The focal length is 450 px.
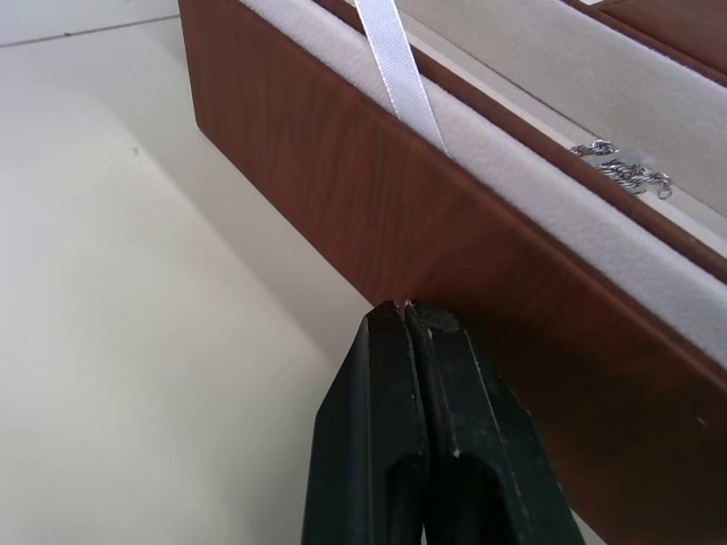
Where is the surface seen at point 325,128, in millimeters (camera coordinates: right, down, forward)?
(-8, -29, 92)

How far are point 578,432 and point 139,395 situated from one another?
0.085m

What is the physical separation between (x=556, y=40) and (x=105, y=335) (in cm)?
13.3

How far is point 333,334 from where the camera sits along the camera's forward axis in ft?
0.362

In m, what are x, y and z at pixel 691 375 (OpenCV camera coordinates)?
(0.046, 0.015, 0.063)

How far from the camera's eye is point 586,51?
0.113 m

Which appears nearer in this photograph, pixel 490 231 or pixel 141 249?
pixel 490 231

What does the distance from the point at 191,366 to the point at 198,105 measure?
0.266ft

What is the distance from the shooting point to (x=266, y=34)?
93 mm

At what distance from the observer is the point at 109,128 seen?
0.141 metres

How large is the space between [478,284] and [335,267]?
0.162ft

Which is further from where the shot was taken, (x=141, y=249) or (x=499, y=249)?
(x=141, y=249)

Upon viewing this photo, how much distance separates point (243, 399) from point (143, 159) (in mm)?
83

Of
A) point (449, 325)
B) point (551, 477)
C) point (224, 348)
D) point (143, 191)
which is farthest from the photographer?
point (143, 191)

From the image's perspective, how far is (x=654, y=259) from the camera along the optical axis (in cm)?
6.2

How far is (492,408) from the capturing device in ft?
0.219

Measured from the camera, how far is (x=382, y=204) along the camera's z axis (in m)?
0.089

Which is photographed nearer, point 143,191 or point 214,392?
point 214,392

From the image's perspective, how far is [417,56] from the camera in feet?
0.261

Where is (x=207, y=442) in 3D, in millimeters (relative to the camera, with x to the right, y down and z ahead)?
(-32, 34, 90)

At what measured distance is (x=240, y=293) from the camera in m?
0.113

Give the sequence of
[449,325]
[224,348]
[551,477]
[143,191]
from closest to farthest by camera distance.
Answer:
[551,477], [449,325], [224,348], [143,191]

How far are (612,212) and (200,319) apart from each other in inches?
3.47
